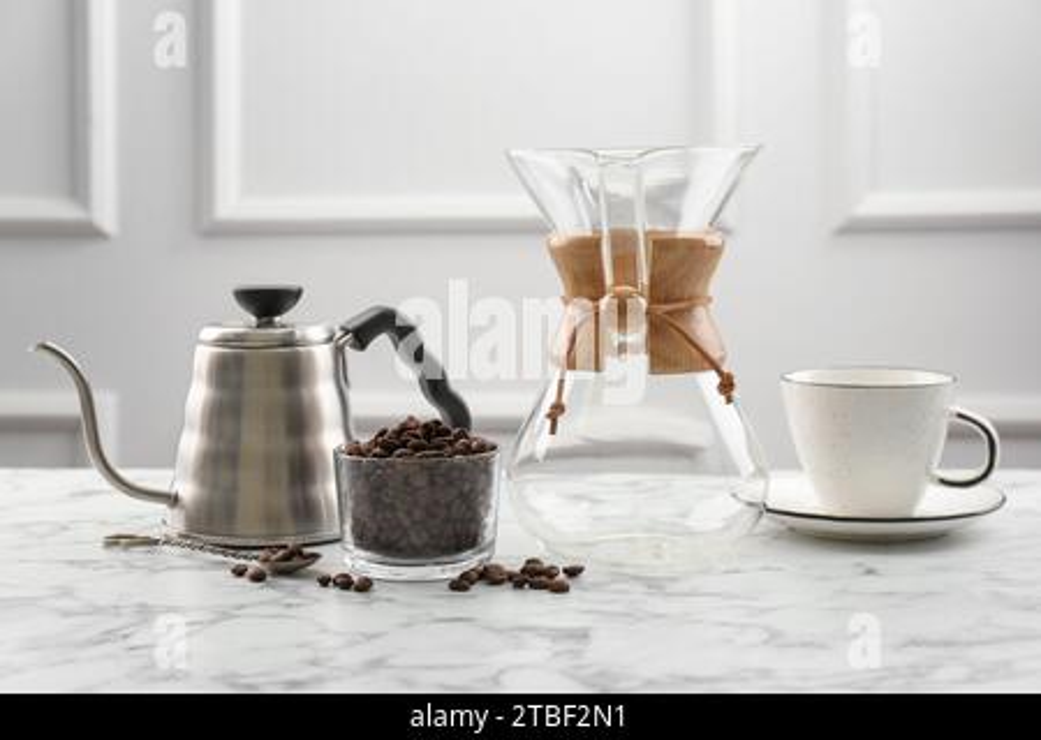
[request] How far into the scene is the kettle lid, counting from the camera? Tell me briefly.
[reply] It's roughly 4.4 feet from the lens.
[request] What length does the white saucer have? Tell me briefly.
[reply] My estimate is 0.5 feet.
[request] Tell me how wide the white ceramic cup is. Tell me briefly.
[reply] That'd be about 0.4 feet.
